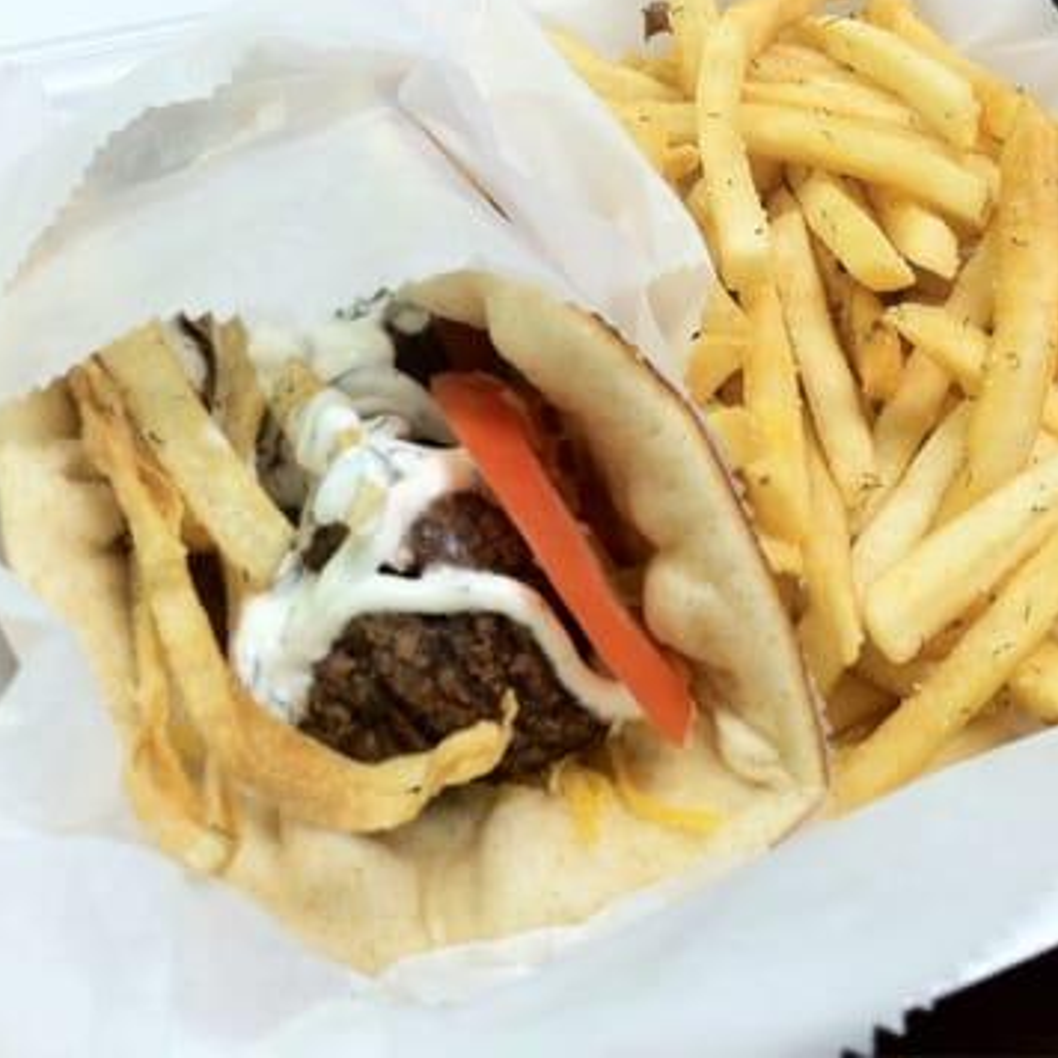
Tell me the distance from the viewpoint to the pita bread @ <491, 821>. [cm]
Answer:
40.4 centimetres.
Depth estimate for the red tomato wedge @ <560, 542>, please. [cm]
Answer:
39.5 centimetres.
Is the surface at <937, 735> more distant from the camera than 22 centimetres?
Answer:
Yes.
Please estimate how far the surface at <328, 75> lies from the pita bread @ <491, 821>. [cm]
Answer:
12.8 centimetres.
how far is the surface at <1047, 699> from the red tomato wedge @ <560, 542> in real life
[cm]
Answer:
7.9 centimetres.
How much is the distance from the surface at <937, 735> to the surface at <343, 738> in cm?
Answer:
8.9 centimetres.
